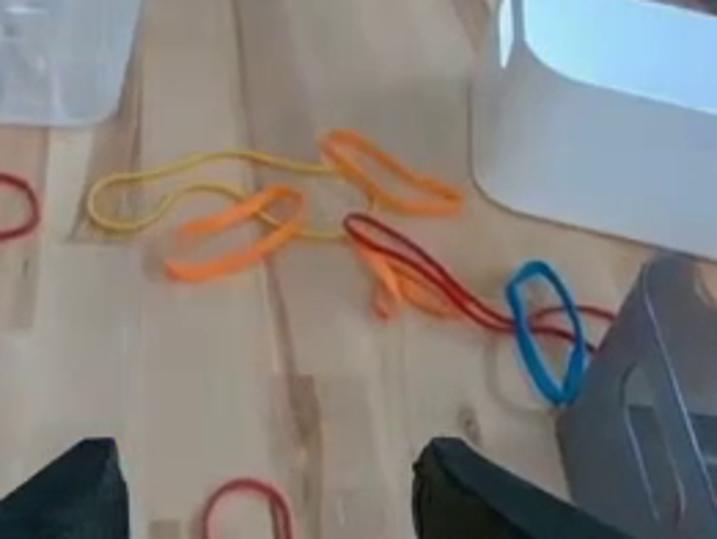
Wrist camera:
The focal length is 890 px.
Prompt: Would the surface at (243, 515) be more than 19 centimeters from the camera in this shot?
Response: Yes.

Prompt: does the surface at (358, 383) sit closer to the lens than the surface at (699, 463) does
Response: No.

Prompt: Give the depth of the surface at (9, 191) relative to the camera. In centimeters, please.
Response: Approx. 38.0 centimeters.

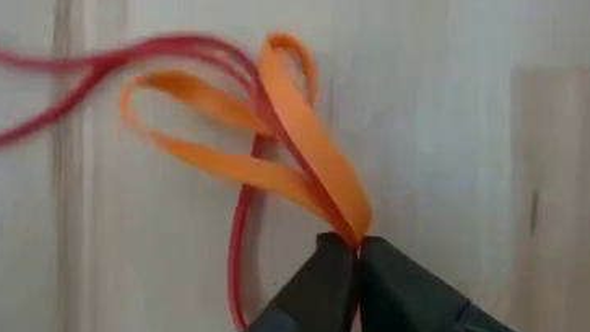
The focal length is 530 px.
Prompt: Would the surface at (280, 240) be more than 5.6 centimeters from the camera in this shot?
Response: Yes.

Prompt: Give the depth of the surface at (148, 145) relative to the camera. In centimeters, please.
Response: Approx. 11.8 centimeters.

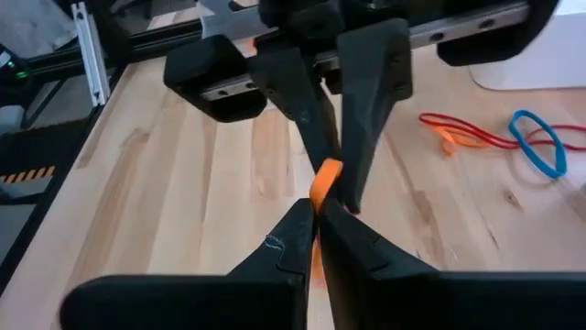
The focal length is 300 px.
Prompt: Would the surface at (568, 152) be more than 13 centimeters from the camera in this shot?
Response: Yes.

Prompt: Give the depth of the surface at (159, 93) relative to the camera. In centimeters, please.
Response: Approx. 43.7 centimeters.

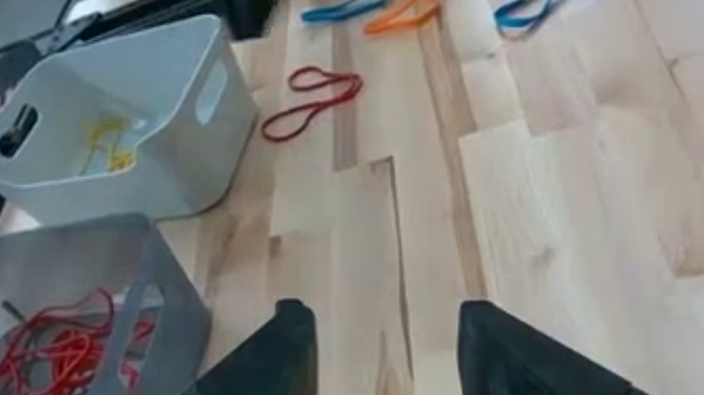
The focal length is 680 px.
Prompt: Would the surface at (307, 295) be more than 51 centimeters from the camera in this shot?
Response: No.

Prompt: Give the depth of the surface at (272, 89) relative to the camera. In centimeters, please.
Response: Approx. 56.5 centimeters.

